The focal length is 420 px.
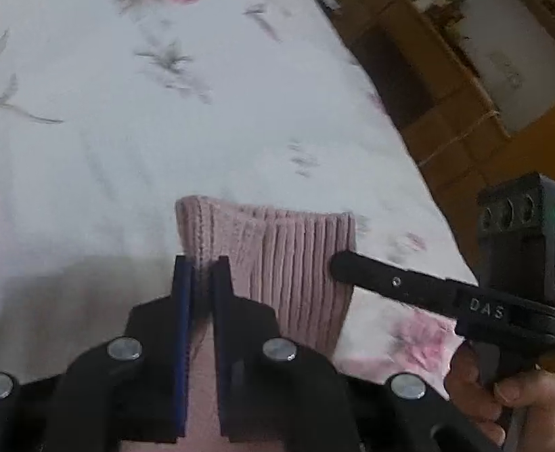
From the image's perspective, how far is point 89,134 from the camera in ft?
0.855

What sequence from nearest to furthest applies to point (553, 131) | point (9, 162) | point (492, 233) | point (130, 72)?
1. point (9, 162)
2. point (492, 233)
3. point (130, 72)
4. point (553, 131)

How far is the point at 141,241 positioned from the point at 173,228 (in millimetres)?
32

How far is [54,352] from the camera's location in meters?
0.180

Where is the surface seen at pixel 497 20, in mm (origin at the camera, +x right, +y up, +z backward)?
(1382, 1136, -2017)

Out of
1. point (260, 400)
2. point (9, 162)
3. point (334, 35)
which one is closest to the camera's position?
point (260, 400)

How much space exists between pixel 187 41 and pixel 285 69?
0.191 meters

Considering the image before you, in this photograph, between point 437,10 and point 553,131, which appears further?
point 437,10

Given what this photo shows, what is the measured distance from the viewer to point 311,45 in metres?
0.719

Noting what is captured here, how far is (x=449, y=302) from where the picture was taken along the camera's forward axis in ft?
0.685

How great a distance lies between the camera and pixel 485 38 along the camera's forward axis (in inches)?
81.99

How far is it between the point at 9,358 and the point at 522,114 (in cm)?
242.2

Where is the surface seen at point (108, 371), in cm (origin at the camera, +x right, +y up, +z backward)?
(-3.1, -2.9, -7.3)

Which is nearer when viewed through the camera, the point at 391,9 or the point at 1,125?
the point at 1,125

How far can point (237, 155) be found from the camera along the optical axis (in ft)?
1.254

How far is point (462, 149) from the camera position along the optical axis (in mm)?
1657

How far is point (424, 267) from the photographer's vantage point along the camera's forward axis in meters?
0.605

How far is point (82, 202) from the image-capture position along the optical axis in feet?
0.767

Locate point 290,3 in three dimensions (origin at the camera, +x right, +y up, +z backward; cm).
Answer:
(4.1, 45.5, -77.6)

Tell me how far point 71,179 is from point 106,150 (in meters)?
0.043

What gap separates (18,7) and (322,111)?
43.1 cm

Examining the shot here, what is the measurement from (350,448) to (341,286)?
0.176 meters
